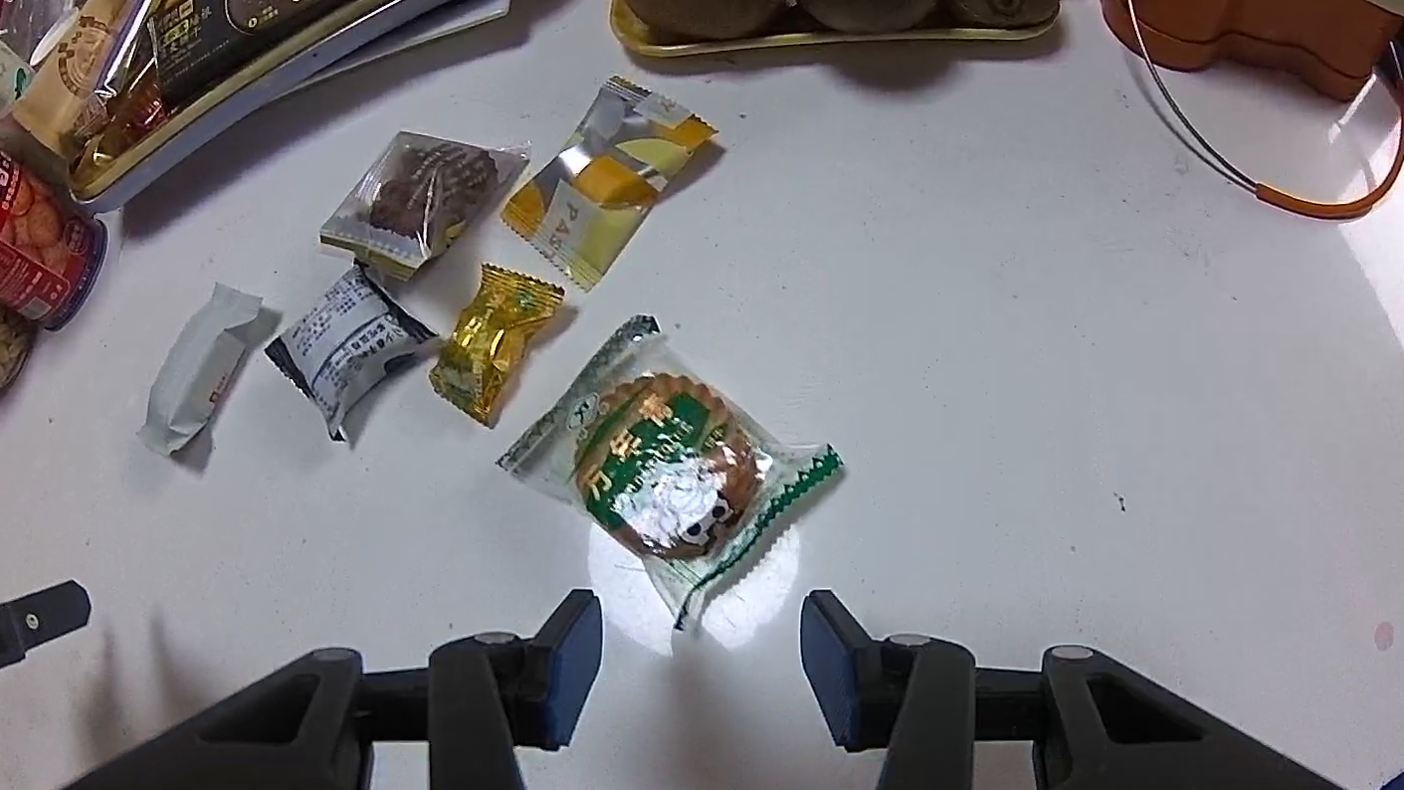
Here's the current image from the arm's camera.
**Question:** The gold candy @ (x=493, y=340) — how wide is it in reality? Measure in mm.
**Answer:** 27 millimetres or so.

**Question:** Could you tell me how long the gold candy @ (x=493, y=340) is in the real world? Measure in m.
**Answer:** 0.052 metres end to end.

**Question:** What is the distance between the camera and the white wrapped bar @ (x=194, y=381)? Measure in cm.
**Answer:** The camera is 25.5 centimetres from the white wrapped bar @ (x=194, y=381).

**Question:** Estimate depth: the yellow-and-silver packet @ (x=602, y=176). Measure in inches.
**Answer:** Maybe 9.8 inches.

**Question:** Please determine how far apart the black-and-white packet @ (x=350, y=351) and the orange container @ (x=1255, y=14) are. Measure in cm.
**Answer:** 38.8 centimetres

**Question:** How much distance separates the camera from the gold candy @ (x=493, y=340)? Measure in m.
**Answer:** The depth is 0.237 metres.

